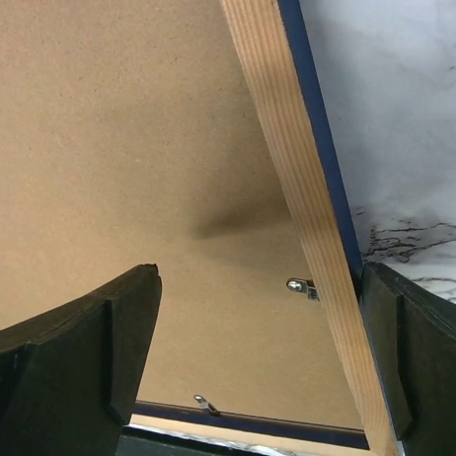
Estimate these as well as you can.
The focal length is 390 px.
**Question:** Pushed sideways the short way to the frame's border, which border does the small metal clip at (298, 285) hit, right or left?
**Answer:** right

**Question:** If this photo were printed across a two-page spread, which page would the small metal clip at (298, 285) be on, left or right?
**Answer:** right

